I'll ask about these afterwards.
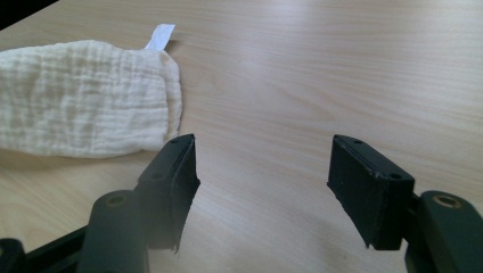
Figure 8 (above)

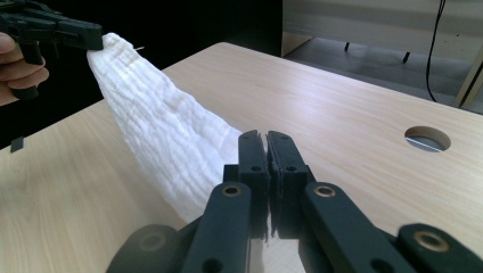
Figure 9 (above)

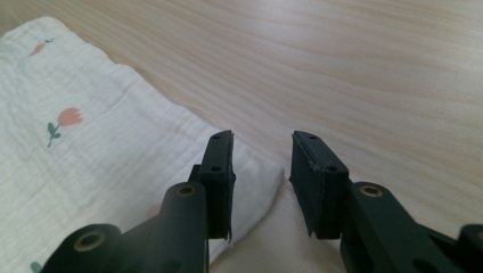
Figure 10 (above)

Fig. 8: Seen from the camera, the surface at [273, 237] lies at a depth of 13.3 centimeters.
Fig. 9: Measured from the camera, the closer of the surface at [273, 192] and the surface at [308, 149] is the surface at [273, 192].
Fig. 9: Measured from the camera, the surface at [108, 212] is 32.0 centimeters away.
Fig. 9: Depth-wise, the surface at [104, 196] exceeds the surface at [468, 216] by 10.3 centimeters.
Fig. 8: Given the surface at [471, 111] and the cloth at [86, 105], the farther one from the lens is the cloth at [86, 105].
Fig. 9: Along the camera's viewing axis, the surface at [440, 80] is 138.1 centimeters out.
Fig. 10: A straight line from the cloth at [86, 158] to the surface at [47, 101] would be 7.2 centimeters long.
